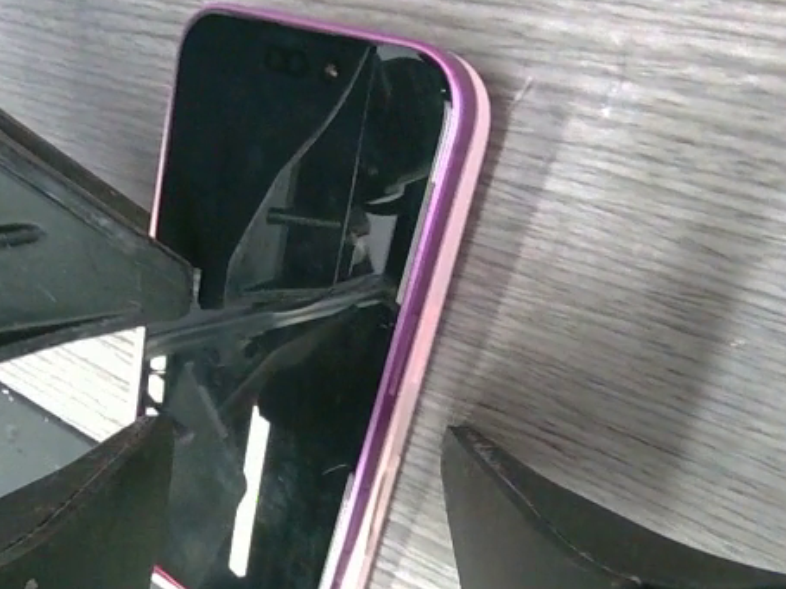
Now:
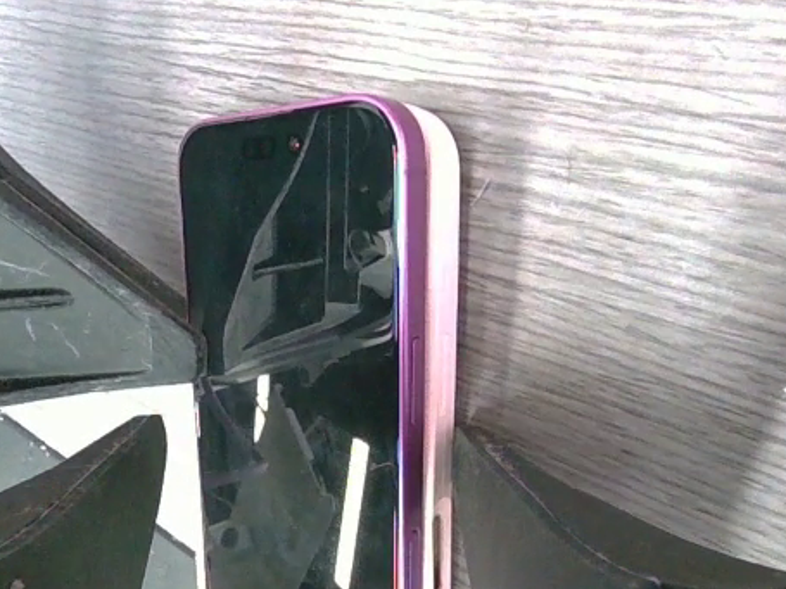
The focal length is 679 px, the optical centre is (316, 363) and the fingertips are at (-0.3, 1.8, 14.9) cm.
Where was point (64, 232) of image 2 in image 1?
[30, 156]
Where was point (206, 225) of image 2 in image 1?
[208, 129]
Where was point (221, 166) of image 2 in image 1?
[237, 66]
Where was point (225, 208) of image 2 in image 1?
[236, 114]
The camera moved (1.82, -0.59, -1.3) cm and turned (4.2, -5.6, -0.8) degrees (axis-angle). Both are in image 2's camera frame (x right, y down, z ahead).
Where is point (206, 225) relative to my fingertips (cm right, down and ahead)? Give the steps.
Same point in image 1: (208, 129)
Lens distortion: small
Corrected for the turn = (208, 129) rotated by (-4.2, 5.6, 0.8) degrees = (280, 185)
Parallax in x = 280 - 206 = 74 px
Pixels from centre = 280 - 316 = -36 px
Depth = (focal length * move right - pixels from centre * move ahead) / parallax = (679 * 1.82 - (-36) * (-1.3)) / 74 = (1235.78 - 46.8) / 74 = 1188.98 / 74 = 16.1 cm
Right of the camera = (x - centre x) * depth / focal length = (206 - 316) * 16.1 / 679 = -2.6 cm
Down from the camera = (y - centre y) * depth / focal length = (225 - 363) * 16.1 / 679 = -3.3 cm
From the fingertips = (right, down, depth) - fingertips = (-2.6, -3.3, 16.1) - (-0.3, 1.8, 14.9) = (-2.3, -5.1, 1.2) cm
Is that point where the fingertips would close? no
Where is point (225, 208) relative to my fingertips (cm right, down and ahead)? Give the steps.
Same point in image 1: (236, 114)
Lens distortion: small
Corrected for the turn = (236, 114) rotated by (-4.2, 5.6, 0.8) degrees = (307, 170)
Parallax in x = 307 - 225 = 82 px
Pixels from centre = 307 - 316 = -9 px
Depth = (focal length * move right - pixels from centre * move ahead) / parallax = (679 * 1.82 - (-9) * (-1.3)) / 82 = (1235.78 - 11.7) / 82 = 1224.08 / 82 = 14.9 cm
Right of the camera = (x - centre x) * depth / focal length = (225 - 316) * 14.9 / 679 = -2.0 cm
Down from the camera = (y - centre y) * depth / focal length = (208 - 363) * 14.9 / 679 = -3.4 cm
From the fingertips = (right, down, depth) - fingertips = (-2.0, -3.4, 14.9) - (-0.3, 1.8, 14.9) = (-1.7, -5.2, 0.0) cm
Is that point where the fingertips would close? no
